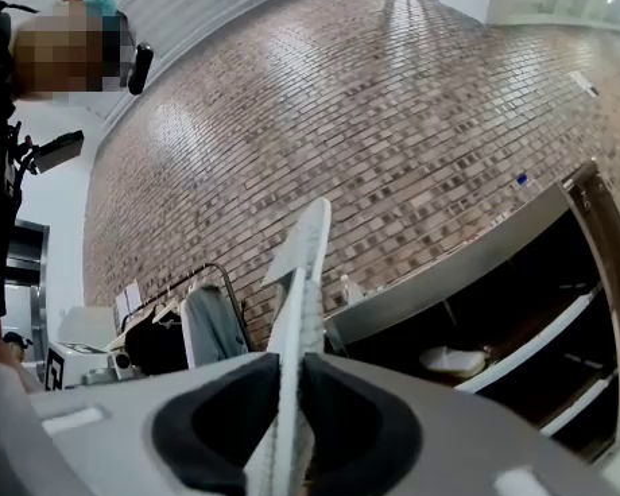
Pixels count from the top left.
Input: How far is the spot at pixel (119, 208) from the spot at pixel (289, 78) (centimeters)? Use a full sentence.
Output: The straight-line distance between the spot at pixel (119, 208) and the spot at pixel (289, 78) is 217.6 centimeters.
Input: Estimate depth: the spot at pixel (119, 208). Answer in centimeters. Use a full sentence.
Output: Along the camera's viewing axis, the spot at pixel (119, 208) is 170.3 centimeters out.
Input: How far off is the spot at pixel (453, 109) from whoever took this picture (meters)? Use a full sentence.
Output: The spot at pixel (453, 109) appears at a camera distance of 0.963 meters.
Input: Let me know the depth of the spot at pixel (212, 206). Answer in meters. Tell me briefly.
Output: The spot at pixel (212, 206) sits 1.266 meters from the camera.
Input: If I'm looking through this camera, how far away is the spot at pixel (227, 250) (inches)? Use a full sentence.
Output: Measured from the camera, the spot at pixel (227, 250) is 45.7 inches away.
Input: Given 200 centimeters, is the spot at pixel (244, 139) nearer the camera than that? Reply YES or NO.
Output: YES
